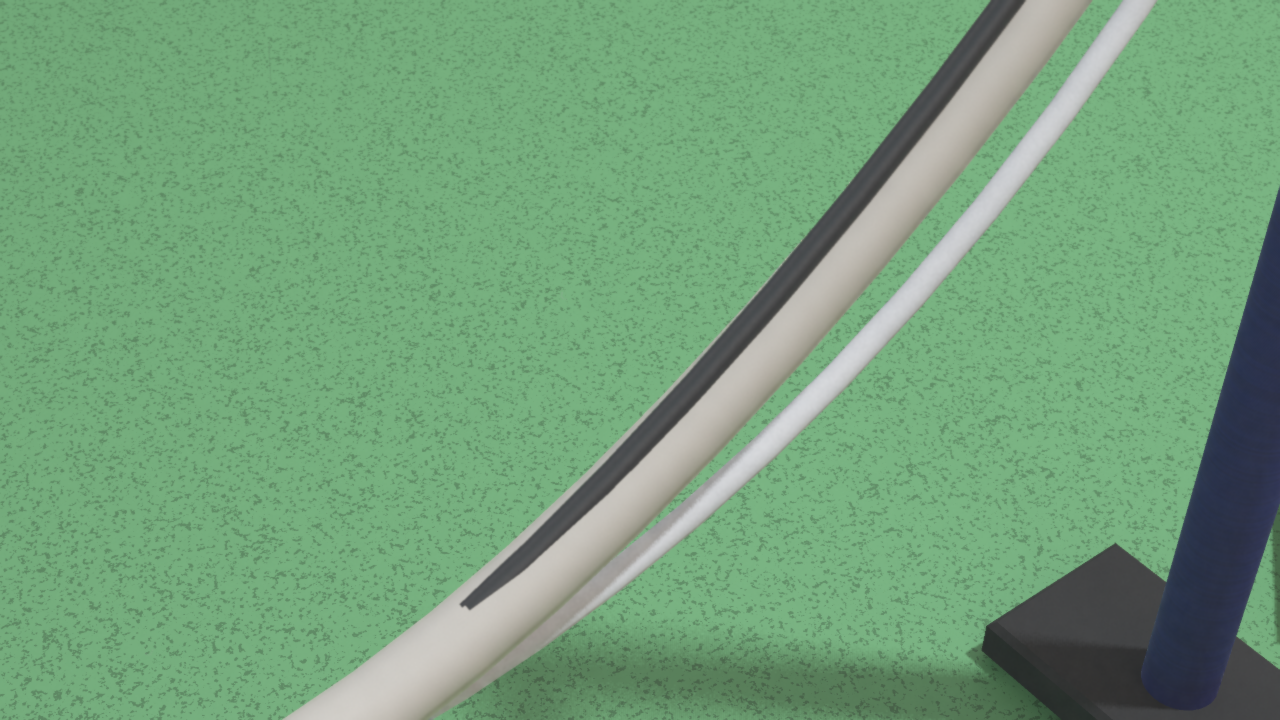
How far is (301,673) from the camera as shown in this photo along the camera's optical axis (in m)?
0.568

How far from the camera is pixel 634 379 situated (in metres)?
0.668

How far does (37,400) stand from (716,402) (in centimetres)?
39.1

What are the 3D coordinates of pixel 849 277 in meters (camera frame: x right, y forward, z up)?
(0.035, 0.328, 0.014)

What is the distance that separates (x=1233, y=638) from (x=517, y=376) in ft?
0.834

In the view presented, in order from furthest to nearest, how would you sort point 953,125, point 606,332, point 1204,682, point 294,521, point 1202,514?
point 606,332 → point 294,521 → point 1204,682 → point 1202,514 → point 953,125

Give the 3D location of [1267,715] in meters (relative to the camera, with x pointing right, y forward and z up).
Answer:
(0.174, 0.544, -0.099)

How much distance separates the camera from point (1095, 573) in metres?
0.583

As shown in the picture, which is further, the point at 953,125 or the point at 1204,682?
the point at 1204,682

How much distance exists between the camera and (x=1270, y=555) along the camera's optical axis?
0.611 metres

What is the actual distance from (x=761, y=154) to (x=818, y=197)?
3.5cm

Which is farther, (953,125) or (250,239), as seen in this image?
(250,239)

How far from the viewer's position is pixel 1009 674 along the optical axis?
570mm

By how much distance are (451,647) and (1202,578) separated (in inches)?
10.36

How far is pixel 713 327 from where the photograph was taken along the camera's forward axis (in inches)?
27.14

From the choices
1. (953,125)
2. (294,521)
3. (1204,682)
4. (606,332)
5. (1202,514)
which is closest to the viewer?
(953,125)

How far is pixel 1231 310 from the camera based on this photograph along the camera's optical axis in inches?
27.63

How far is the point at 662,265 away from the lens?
715 mm

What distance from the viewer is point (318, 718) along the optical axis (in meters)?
0.312

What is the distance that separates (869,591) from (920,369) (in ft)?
0.349

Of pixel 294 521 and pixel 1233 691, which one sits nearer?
pixel 1233 691

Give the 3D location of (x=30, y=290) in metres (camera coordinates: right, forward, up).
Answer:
(-0.217, 0.698, 0.025)

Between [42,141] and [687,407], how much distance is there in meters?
0.511
